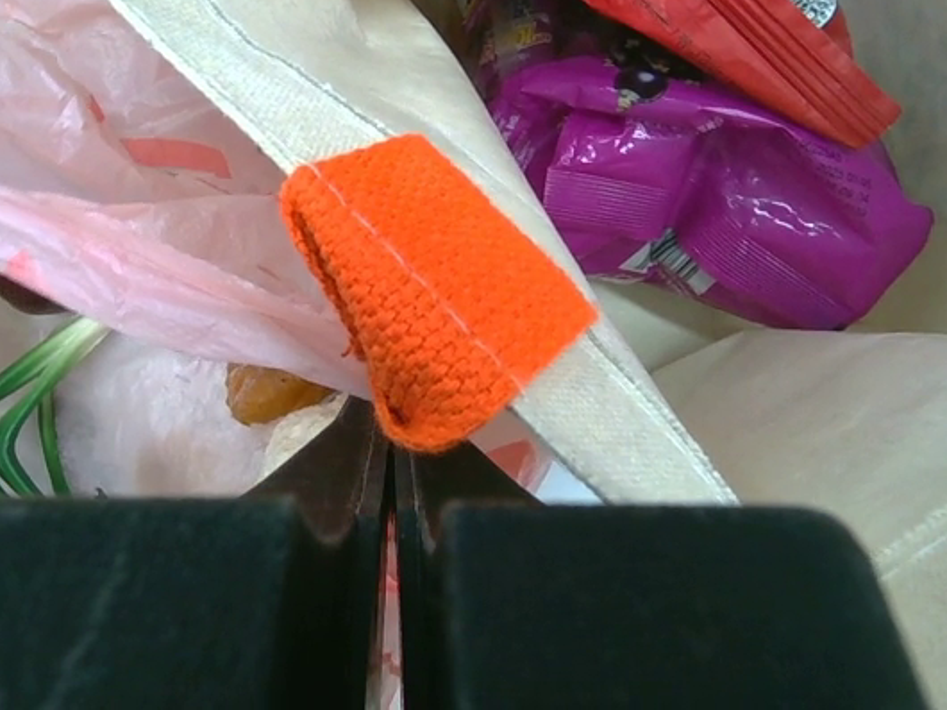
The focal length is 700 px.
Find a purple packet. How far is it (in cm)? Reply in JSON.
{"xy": [679, 186], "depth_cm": 21.7}
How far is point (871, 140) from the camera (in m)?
0.182
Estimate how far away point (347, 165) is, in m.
0.093
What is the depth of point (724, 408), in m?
0.182
